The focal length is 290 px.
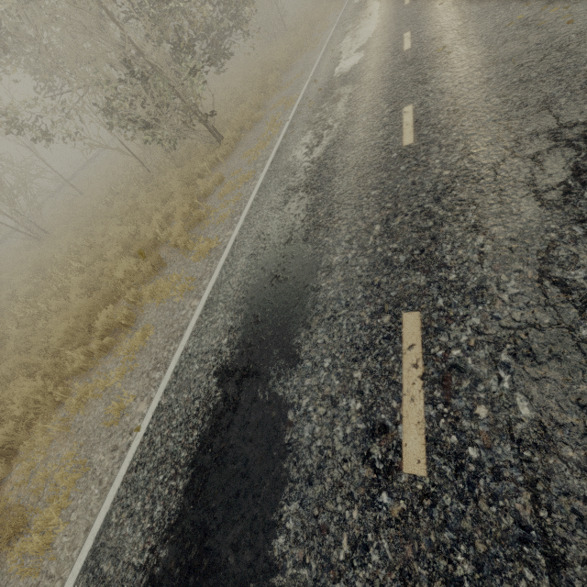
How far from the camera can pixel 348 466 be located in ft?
8.27

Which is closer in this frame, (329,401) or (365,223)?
(329,401)

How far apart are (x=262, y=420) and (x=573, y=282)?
322 cm

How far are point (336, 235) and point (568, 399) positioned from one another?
321 cm

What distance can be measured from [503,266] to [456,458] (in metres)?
1.90

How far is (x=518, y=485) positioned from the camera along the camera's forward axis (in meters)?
1.97

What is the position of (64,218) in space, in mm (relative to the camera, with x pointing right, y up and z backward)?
(-13986, 4568, -17938)

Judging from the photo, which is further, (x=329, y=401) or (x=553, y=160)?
(x=553, y=160)

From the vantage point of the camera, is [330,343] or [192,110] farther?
[192,110]

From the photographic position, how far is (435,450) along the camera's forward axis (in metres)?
2.29

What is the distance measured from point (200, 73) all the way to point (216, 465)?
11.7 meters

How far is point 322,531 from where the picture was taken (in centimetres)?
233

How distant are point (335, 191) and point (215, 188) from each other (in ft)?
17.4

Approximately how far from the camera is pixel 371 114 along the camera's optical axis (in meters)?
6.53

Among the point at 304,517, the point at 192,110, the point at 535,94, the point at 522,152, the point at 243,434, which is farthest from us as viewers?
the point at 192,110

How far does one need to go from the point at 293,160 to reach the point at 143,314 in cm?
501

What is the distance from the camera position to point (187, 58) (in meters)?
10.1

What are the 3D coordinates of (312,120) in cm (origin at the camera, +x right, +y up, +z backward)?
(53, 483, -820)

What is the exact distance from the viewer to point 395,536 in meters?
2.10

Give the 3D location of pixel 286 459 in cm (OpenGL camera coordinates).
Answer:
(-7, -159, -281)

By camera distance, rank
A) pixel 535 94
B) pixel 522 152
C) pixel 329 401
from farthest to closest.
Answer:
pixel 535 94 → pixel 522 152 → pixel 329 401

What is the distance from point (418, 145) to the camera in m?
4.91

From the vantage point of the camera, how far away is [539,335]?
244cm
